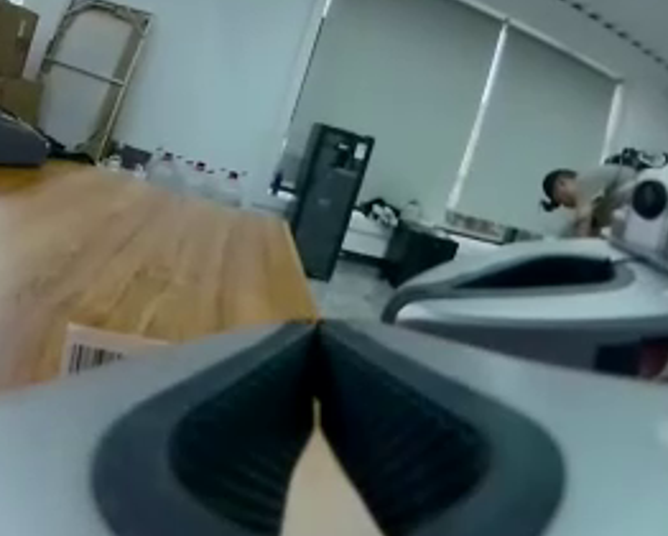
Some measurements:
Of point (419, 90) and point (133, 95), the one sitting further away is point (419, 90).
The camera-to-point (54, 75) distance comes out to 2.11 m.
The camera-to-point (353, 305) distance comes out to 2.63 m.
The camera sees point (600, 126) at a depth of 3.69 m.
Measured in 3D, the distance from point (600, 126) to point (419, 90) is 2.33 m.
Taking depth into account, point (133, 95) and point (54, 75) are 0.62 m apart.
